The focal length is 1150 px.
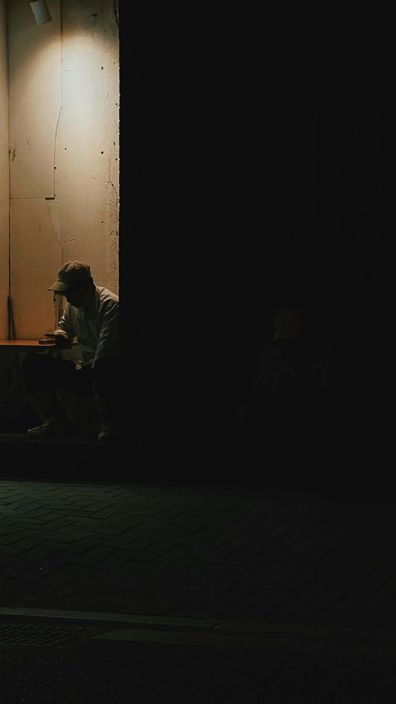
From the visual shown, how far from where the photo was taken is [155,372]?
947 centimetres

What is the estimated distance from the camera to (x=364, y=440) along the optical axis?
9.31 metres

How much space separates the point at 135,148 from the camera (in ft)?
31.0

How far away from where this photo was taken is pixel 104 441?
31.7 feet

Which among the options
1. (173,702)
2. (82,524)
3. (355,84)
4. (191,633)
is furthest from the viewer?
(355,84)

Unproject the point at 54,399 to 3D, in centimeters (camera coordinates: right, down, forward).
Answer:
(-127, 42, 1026)

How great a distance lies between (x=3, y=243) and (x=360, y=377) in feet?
13.6

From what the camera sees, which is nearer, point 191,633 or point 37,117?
point 191,633

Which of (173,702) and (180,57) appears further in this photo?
(180,57)

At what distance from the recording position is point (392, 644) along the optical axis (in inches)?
208

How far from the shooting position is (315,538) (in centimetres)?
728

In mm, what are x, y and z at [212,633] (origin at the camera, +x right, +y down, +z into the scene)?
(70, 1351, 5520)

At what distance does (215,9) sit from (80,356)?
3.83 metres

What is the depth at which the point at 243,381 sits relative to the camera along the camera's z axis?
9.51 m

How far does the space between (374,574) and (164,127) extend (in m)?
4.44

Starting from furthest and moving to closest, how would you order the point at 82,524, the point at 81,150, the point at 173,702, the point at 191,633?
the point at 81,150 > the point at 82,524 > the point at 191,633 > the point at 173,702

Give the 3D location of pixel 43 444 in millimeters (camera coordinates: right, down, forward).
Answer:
(-1292, 778, 9643)

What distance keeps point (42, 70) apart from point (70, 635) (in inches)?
290

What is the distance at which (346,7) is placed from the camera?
9049 millimetres

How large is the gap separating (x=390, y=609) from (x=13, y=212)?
7.10 m

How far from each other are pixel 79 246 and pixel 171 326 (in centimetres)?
238

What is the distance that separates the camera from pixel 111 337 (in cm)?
992

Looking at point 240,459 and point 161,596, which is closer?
point 161,596
